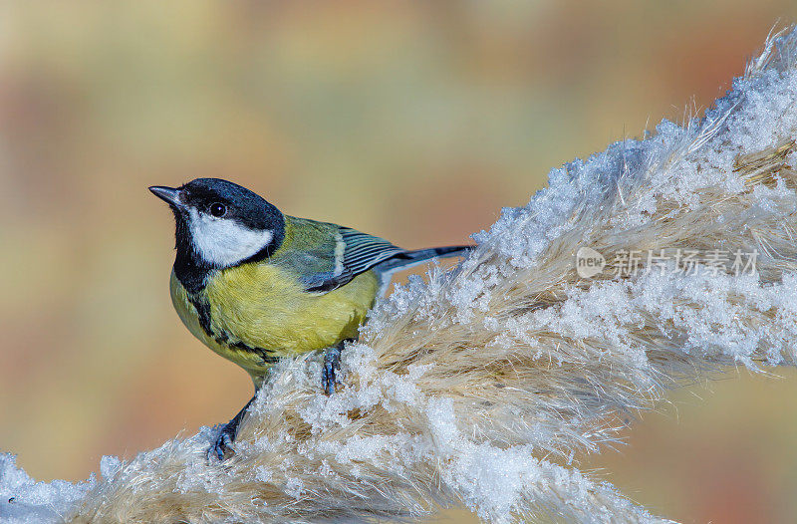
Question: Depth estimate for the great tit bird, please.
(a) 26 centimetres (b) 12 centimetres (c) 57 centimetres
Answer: (a) 26 centimetres

